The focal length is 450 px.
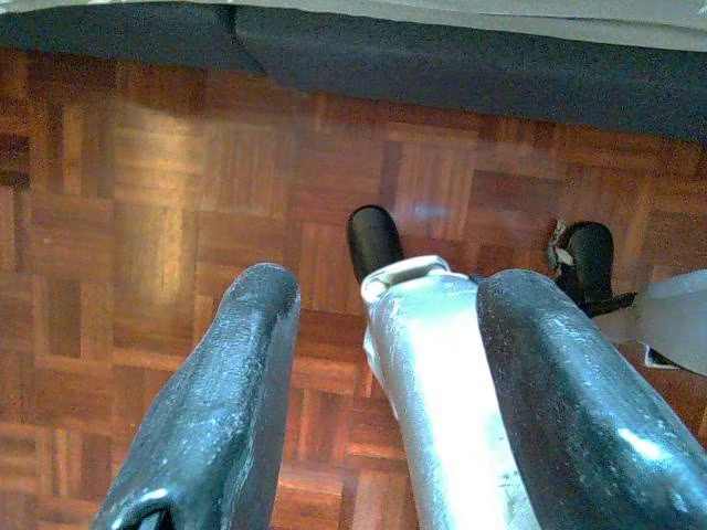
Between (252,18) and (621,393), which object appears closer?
(621,393)

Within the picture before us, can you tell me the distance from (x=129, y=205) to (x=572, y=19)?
1.995 feet

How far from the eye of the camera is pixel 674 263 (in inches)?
25.40

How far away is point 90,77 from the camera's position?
632 millimetres

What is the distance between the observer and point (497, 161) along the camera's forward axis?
2.076 ft

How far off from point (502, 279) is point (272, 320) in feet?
0.16

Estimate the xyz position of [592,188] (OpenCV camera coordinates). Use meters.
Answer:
(0.335, -0.101, 0.633)

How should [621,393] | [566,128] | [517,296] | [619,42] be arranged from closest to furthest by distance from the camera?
[621,393]
[517,296]
[619,42]
[566,128]

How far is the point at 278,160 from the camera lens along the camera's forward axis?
643mm

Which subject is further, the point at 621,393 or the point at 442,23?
the point at 442,23

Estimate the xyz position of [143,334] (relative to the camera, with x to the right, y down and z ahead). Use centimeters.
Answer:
(-33.5, 11.8, 69.4)

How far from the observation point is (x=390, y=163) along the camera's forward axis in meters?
0.64

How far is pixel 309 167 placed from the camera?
0.64 m

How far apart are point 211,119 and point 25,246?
1.159 feet

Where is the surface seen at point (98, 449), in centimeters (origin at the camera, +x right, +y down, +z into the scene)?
(-42.8, 31.7, 73.0)

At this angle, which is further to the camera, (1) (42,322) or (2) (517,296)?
(1) (42,322)

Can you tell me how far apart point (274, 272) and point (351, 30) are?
1.111 feet

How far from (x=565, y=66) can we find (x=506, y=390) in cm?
36.8

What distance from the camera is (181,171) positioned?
65.1cm

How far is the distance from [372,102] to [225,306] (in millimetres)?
595

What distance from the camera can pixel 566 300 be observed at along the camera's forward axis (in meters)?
0.08

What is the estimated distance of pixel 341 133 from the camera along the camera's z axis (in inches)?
24.93

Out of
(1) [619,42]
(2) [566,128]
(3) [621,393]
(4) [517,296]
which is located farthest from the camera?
(2) [566,128]
